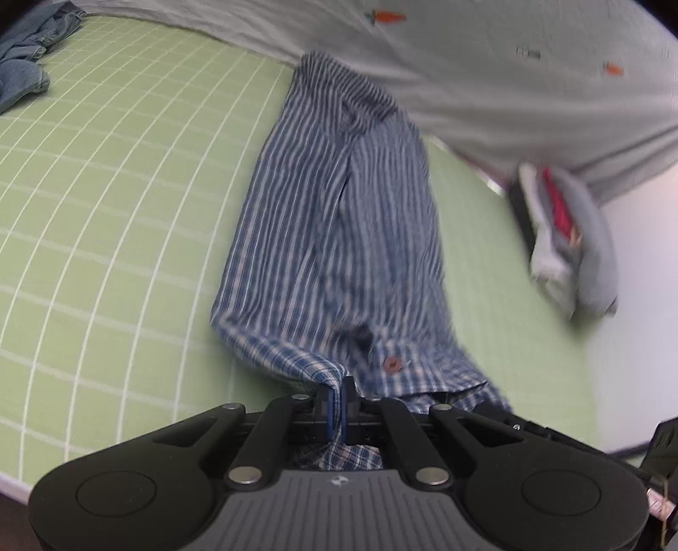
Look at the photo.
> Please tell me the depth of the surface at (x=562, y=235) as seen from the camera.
Around 55.9 cm.
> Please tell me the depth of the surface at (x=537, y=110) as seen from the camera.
Around 50.1 cm.
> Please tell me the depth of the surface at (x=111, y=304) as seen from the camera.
Around 20.2 cm.
